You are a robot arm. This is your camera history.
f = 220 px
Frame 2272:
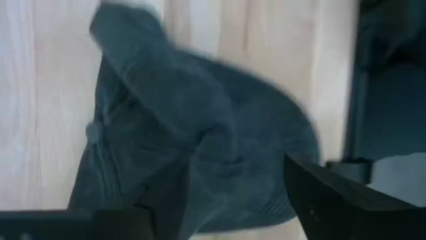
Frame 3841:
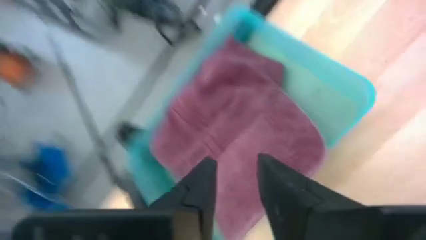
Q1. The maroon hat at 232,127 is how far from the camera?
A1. approx. 24.6 centimetres

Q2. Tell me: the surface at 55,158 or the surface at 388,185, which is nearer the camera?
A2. the surface at 388,185

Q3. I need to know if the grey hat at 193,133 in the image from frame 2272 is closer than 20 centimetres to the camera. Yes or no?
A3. yes

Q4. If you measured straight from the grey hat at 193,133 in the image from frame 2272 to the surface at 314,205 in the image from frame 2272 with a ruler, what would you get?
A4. approx. 8.0 centimetres

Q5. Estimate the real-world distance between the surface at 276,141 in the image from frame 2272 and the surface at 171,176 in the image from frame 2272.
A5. approx. 11.2 centimetres

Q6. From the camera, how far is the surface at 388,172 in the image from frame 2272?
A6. approx. 24.7 centimetres

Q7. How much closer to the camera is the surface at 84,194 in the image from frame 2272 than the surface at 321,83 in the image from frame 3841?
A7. 9.1 centimetres

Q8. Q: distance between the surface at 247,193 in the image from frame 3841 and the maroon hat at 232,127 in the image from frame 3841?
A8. approx. 7.3 centimetres

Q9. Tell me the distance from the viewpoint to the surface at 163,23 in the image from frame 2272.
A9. approx. 17.5 centimetres

